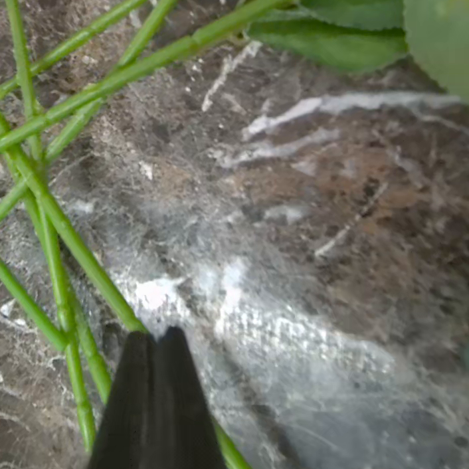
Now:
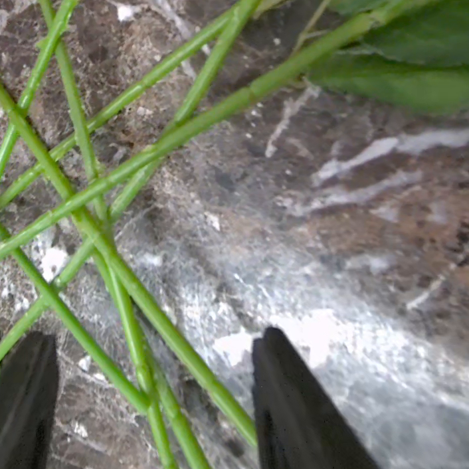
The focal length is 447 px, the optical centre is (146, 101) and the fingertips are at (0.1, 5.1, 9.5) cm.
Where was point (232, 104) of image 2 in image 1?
[174, 50]
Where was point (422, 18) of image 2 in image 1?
out of view
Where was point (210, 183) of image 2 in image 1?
[147, 134]
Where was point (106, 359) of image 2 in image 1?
[31, 303]
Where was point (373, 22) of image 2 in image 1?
out of view
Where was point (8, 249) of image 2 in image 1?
out of view
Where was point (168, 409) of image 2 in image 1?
[87, 352]
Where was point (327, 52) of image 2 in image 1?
[267, 8]
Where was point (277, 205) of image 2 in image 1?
[208, 157]
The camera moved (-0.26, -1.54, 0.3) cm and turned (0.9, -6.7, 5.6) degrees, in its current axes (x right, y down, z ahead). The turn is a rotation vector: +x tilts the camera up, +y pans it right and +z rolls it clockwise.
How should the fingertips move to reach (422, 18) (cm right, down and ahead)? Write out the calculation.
Match in image 1: out of view, so can't triangulate
Depth by eye ≈ 12.1 cm
Right of the camera = (x - centre x) · depth / focal length = (422 - 146) · 12.1 / 447 = 7.5 cm
Down from the camera = (y - centre y) · depth / focal length = (18 - 101) · 12.1 / 447 = -2.2 cm
From the fingertips = (right, down, depth) - fingertips = (7.5, -2.2, 12.1) - (0.1, 5.1, 9.5) = (7.4, -7.3, 2.6) cm
Between the fingers? no
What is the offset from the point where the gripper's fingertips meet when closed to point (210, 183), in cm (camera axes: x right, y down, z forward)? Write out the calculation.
Match in image 1: (147, 134)
Lens distortion: small
Without the rotation = (147, 134) rotated by (-0.9, 6.7, -5.6) degrees = (203, 139)
Shift in y = 139 - 183 = -44 px
Pixels from centre = 139 - 101 = 38 px
Depth = (focal length · move down - pixels from centre · move ahead) / shift = (447 · (-1.54) - 38 · 0.3) / (-44) = (-688.38 - 11.4) / (-44) = -699.78 / (-44) = 15.9 cm
Right of the camera ≈ 2.3 cm
Down from the camera ≈ 2.7 cm
From the fingertips = (right, down, depth) - fingertips = (2.3, 2.7, 15.9) - (0.1, 5.1, 9.5) = (2.2, -2.4, 6.4) cm
Between the fingers? no
